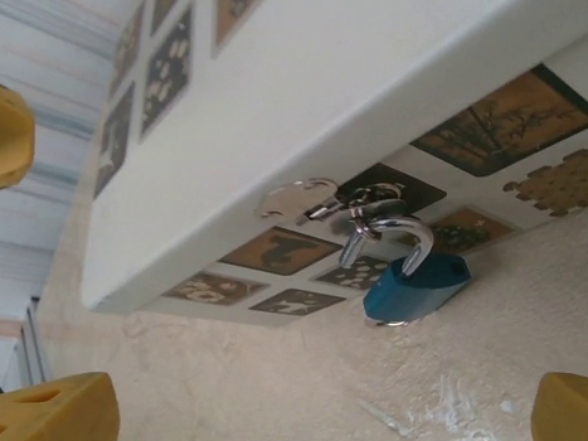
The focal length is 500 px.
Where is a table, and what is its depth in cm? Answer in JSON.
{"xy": [450, 422], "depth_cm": 14.8}
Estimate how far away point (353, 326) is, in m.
0.19
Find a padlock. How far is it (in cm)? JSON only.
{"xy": [417, 284], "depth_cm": 13.7}
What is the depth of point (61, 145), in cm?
67.7
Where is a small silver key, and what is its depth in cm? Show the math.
Position in the image: (295, 199)
Endpoints: (257, 210), (335, 191)
Apparent span = sqrt((335 - 257)^2 + (210 - 191)^2) = 80 px
Real span ≈ 1.8 cm
Distance from the camera = focal length * real span / apparent span = 500 * 1.8 / 80 = 11.2 cm
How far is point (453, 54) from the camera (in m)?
0.07
